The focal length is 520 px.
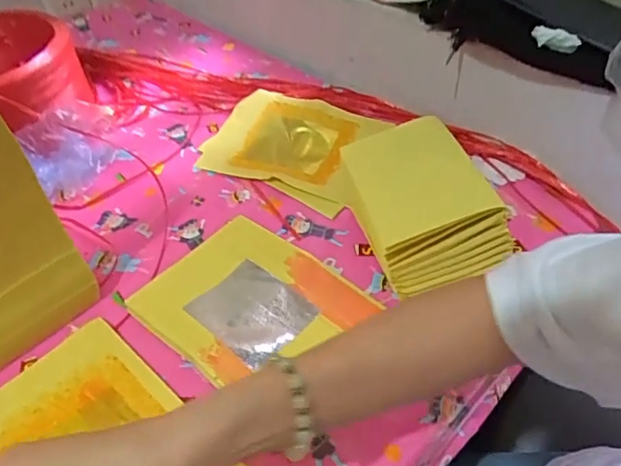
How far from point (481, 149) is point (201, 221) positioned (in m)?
0.35

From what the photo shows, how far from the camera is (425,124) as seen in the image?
1.841 feet

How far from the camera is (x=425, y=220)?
708 mm

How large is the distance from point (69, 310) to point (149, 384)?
135 mm

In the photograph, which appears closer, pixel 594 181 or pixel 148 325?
pixel 148 325

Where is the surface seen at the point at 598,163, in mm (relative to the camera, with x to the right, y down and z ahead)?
(305, -74, 552)

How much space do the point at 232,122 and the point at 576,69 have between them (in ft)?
1.41

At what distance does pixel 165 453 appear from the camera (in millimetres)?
240

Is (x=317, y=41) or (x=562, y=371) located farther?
(x=317, y=41)

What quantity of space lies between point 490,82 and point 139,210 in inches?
17.37

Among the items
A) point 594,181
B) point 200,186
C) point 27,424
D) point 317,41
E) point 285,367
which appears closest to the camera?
point 285,367

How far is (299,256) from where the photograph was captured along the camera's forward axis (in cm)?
53.4

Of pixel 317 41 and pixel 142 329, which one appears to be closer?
pixel 142 329

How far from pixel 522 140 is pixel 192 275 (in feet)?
1.33

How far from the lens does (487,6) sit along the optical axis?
567 mm

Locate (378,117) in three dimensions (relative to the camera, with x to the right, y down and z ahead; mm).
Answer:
(96, -161, 729)

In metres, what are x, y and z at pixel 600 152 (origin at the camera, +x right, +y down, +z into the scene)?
(0.304, -0.084, 0.547)

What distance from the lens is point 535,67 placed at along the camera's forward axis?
1.776 feet

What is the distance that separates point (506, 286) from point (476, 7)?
386 mm

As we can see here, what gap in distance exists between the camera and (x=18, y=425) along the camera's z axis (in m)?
0.44

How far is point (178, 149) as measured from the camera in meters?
0.72

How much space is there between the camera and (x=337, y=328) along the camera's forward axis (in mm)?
485

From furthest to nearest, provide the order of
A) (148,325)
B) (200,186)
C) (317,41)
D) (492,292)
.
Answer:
(317,41)
(200,186)
(148,325)
(492,292)
